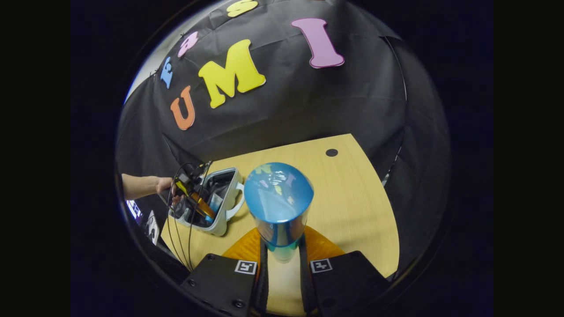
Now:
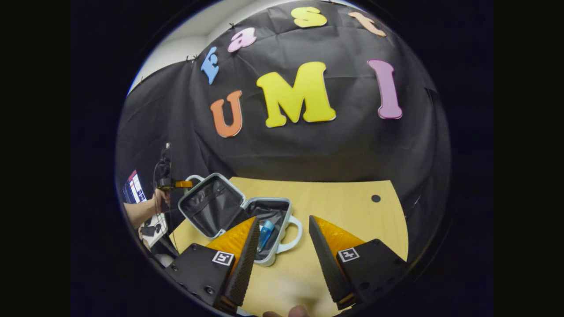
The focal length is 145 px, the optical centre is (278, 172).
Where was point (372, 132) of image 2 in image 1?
[309, 85]
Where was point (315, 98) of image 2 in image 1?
[244, 70]
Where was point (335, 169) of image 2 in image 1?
[281, 129]
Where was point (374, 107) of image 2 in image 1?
[304, 60]
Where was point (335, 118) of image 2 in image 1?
[265, 81]
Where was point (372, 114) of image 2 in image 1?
[304, 67]
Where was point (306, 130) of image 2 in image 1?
[243, 101]
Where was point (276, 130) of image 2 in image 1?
[219, 109]
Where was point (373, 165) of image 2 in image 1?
[318, 118]
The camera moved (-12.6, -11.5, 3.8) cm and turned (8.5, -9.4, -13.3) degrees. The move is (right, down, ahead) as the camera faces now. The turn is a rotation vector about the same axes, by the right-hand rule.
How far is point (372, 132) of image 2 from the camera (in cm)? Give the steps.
Match in image 1: (309, 85)
Lens distortion: too large to triangulate
Depth ≈ 59.3 cm
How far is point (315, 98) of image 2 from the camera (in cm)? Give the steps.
Match in image 1: (244, 70)
Lens distortion: too large to triangulate
Depth ≈ 63.5 cm
